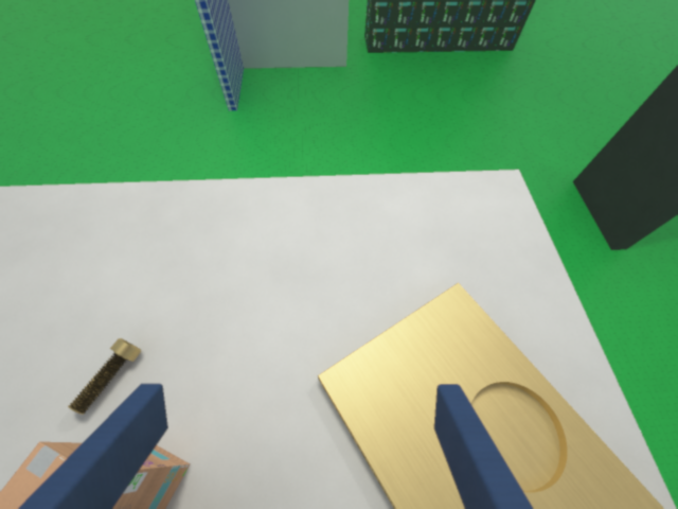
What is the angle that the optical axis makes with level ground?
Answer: 59 degrees.
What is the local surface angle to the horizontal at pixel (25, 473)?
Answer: 0 degrees.
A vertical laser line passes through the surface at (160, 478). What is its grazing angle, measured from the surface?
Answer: 0 degrees.
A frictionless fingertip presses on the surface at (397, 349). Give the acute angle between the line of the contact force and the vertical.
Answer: 0 degrees.
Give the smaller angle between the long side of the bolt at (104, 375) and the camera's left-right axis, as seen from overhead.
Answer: 64 degrees.
